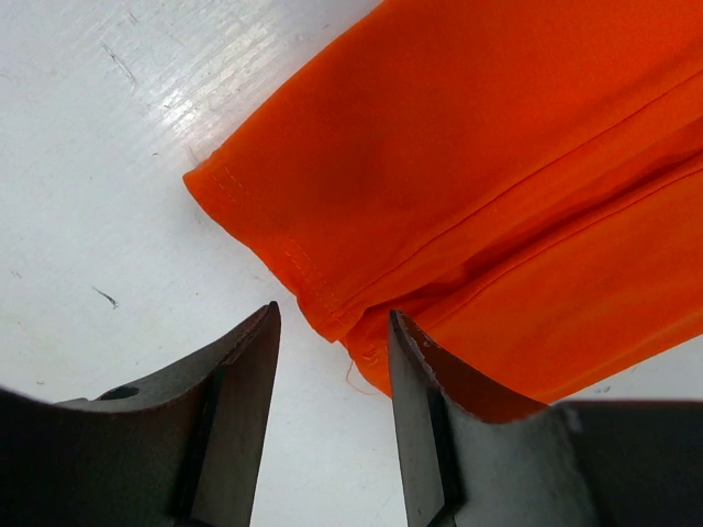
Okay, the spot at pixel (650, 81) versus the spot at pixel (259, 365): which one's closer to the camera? spot at pixel (259, 365)
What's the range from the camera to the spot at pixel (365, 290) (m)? 0.188
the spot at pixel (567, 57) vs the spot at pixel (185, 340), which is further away spot at pixel (185, 340)
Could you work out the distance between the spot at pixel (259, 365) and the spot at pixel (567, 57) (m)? 0.158
